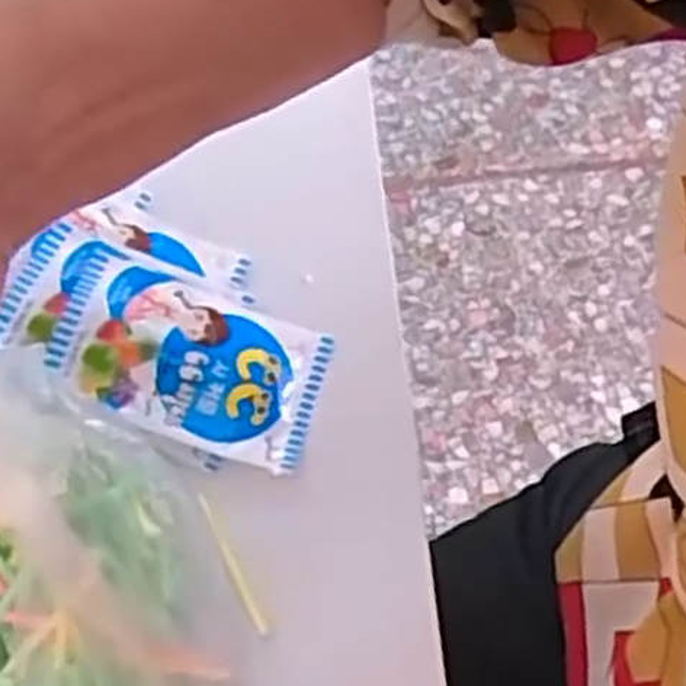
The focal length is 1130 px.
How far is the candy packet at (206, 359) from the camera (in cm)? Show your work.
Endpoints: (49, 298), (313, 412)
Actual span ≈ 11.2 cm
Span in the image = √((313 − 49)² + (412 − 298)²) = 288 px
Depth = focal length × actual span ÷ span in the image = 1130 × 11.2 ÷ 288 = 43.9 cm
